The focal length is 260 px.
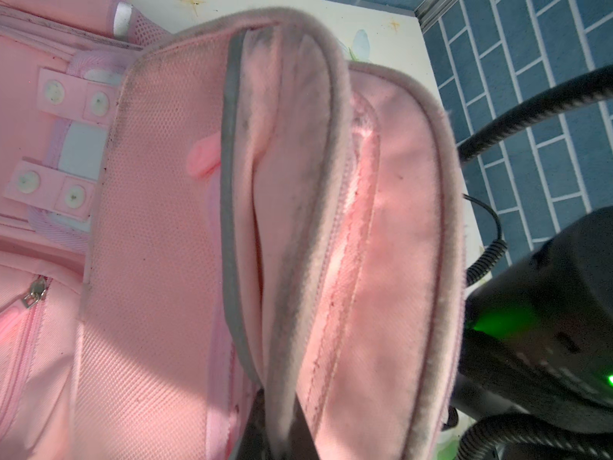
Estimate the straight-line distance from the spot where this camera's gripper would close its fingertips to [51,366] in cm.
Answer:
18.7

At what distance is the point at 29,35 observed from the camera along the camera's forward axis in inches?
7.92

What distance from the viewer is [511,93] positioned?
1.766 feet

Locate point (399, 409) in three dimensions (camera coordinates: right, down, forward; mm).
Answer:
(30, 56, 86)

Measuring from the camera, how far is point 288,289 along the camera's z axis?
0.255ft

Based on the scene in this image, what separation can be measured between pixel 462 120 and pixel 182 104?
63.2cm

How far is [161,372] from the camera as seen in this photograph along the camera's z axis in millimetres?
122

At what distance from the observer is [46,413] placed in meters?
0.150

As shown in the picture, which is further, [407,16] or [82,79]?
[407,16]

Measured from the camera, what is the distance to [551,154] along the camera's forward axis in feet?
1.677

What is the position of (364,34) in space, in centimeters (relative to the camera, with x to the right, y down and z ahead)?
(9.4, -31.0, 48.3)

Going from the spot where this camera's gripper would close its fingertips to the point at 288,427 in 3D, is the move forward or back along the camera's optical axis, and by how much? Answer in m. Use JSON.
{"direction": "back", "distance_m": 0.022}

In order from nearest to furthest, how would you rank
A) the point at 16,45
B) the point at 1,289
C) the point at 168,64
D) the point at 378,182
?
the point at 378,182 < the point at 168,64 < the point at 1,289 < the point at 16,45

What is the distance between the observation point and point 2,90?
18.4cm

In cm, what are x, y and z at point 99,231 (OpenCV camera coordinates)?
(-11.7, 0.1, 13.1)

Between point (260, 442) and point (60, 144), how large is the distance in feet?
0.812

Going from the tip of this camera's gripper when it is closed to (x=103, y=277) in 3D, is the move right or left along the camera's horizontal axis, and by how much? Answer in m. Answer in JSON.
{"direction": "left", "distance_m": 0.100}

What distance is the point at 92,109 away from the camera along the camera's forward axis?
0.197 metres

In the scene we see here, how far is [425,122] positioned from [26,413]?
0.283 m

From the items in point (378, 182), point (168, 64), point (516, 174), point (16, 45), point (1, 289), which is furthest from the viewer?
point (516, 174)

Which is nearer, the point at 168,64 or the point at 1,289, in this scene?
the point at 168,64

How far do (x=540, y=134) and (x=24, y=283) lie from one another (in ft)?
2.378

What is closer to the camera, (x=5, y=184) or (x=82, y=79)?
(x=5, y=184)

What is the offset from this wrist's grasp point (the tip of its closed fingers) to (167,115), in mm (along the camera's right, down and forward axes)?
(-58, -112, 38)

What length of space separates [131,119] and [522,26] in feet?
2.120

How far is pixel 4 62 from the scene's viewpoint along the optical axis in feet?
0.627

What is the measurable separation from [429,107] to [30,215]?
0.256m
